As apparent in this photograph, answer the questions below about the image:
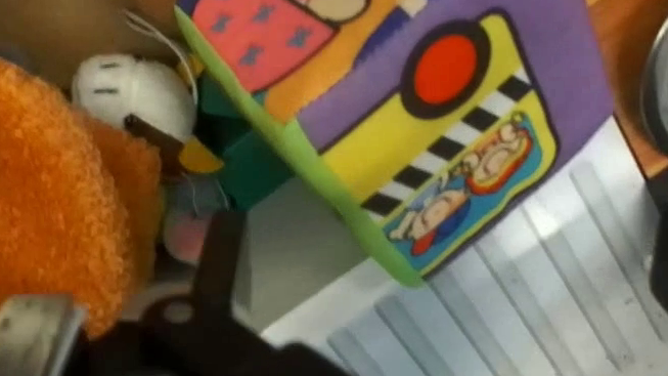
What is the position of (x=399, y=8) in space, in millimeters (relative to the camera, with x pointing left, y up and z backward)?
(-14, 39, -160)

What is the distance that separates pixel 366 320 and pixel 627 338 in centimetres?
9.3

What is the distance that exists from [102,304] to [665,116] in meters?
0.173

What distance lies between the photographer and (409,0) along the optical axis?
0.523 feet

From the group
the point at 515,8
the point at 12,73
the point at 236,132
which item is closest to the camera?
the point at 515,8

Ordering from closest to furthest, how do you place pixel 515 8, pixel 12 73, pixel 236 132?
pixel 515 8, pixel 12 73, pixel 236 132

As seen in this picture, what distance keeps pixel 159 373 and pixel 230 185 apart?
7.35 inches

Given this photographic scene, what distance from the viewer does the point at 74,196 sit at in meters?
0.219

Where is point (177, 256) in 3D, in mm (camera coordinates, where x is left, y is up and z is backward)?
(58, -25, -280)

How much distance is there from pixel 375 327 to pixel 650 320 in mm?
96

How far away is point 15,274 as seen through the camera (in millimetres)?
221

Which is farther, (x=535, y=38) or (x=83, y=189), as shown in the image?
(x=83, y=189)

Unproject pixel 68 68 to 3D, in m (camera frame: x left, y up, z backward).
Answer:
(0.098, 0.044, -0.275)

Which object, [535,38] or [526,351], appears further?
[526,351]

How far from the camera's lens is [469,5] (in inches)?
6.27

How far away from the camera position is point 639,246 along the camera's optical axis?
0.241 metres

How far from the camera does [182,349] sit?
108 millimetres

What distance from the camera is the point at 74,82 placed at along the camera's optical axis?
265 millimetres

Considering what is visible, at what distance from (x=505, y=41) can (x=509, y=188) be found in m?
0.038

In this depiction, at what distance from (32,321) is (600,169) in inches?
6.72

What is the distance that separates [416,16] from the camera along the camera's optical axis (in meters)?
0.157

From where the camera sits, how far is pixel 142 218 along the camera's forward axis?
0.836 feet
